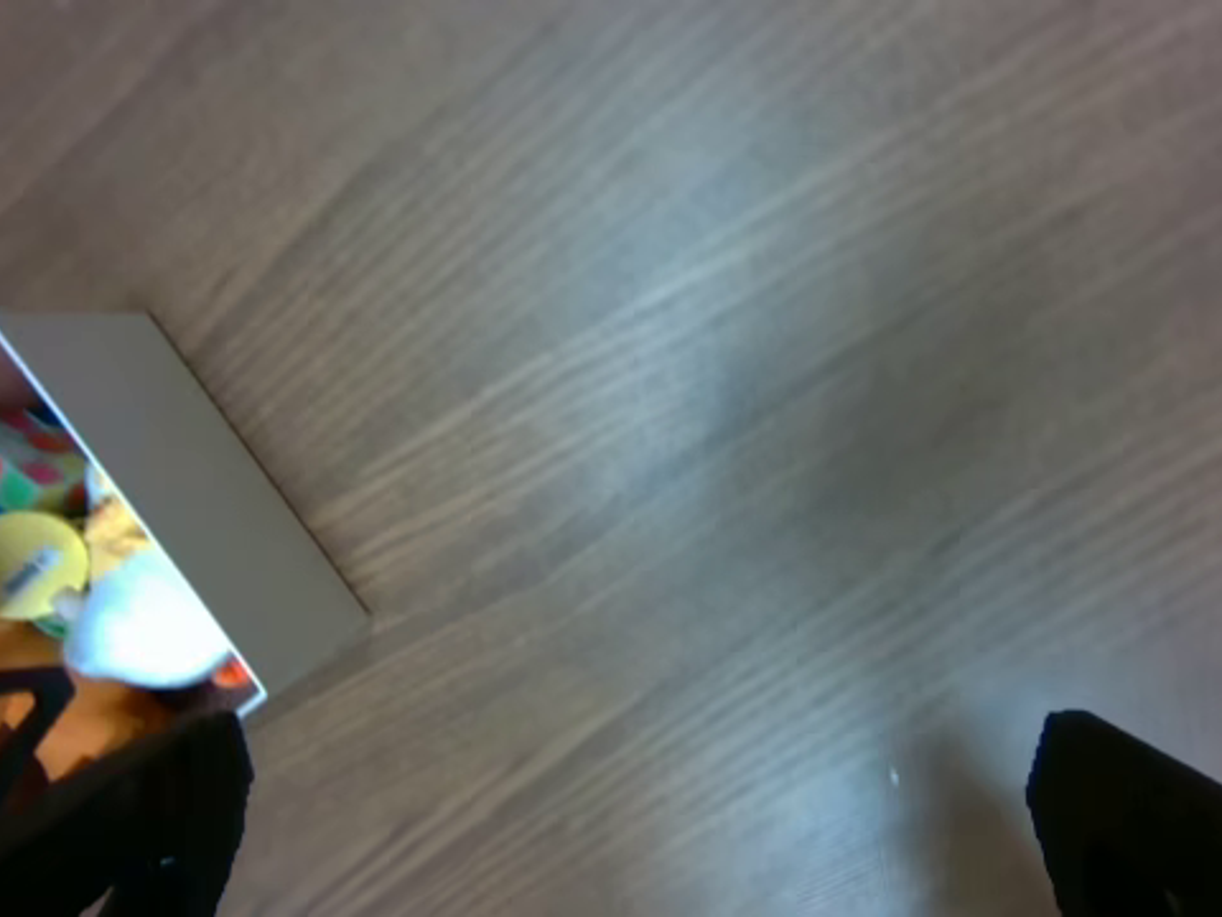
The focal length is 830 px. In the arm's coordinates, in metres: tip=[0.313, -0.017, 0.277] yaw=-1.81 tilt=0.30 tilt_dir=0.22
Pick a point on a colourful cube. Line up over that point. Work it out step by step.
Colourful cube: at (3, 467)
Where the gripper would land: (716, 428)
Error right in the picture ≈ -0.321 m
Error up in the picture ≈ -0.017 m
Picture right, in the arm's axes = (cos(yaw), sin(yaw)) = (cos(-1.81), sin(-1.81)) = (-0.237, -0.972)
Picture up, in the arm's axes = (-sin(yaw), cos(yaw)) = (0.972, -0.237)
Move = error right · picture right + error up · picture up = -0.321 · (-0.237, -0.972) + (-0.017) · (0.972, -0.237) = (0.060, 0.316) m
New position = tip + move = (0.313, -0.017) + (0.060, 0.316) = (0.373, 0.299) m
Distance to move = √(0.060² + 0.316²) = 0.322 m
Lined up before the move (within 0.02 m)? 0.322 ≥ 0.02, so no
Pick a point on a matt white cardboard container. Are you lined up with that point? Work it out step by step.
Matt white cardboard container: at (92, 365)
Where the gripper would land: (716, 428)
Error right in the picture ≈ -0.268 m
Error up in the picture ≈ 0.030 m
Picture right, in the arm's axes = (cos(yaw), sin(yaw)) = (cos(-1.81), sin(-1.81)) = (-0.237, -0.972)
Picture up, in the arm's axes = (-sin(yaw), cos(yaw)) = (0.972, -0.237)
Move = error right · picture right + error up · picture up = -0.268 · (-0.237, -0.972) + 0.030 · (0.972, -0.237) = (0.093, 0.253) m
New position = tip + move = (0.313, -0.017) + (0.093, 0.253) = (0.406, 0.236) m
Distance to move = √(0.093² + 0.253²) = 0.270 m
Lined up (within 0.02 m)? 0.270 ≥ 0.02, so no
